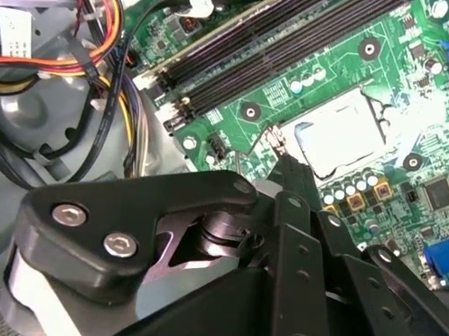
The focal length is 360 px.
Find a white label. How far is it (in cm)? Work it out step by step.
Pixel: (15, 22)
Edges: (0, 32), (31, 32)
Span in pixels = 31 - 0 = 31 px
True span ~ 1.4 cm
Distance from the camera = focal length * true span / span in pixels = 360 * 1.4 / 31 = 16.3 cm
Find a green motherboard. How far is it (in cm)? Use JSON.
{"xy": [365, 110], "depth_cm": 20.8}
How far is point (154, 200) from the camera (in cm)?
9.0
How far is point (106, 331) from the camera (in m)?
0.068
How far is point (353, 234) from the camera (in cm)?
25.2
